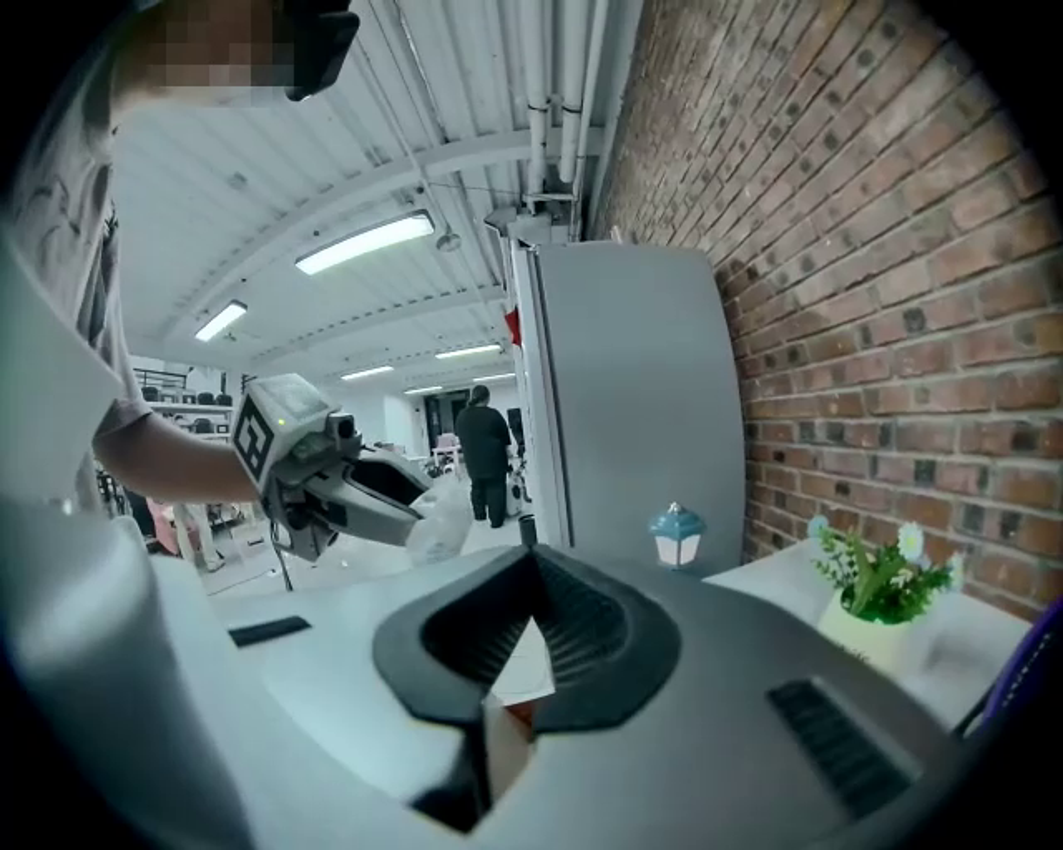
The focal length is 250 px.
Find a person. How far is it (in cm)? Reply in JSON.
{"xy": [485, 454], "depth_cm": 236.8}
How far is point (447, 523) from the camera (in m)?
0.16
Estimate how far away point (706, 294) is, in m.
0.53
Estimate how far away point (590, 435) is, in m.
0.55
